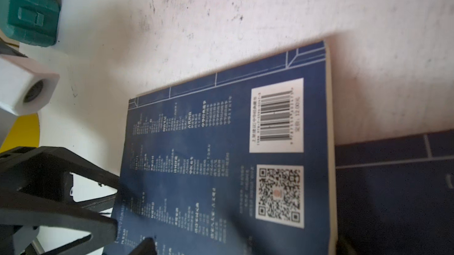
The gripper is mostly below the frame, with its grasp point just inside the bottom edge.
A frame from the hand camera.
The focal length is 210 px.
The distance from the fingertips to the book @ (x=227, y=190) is three centimetres.
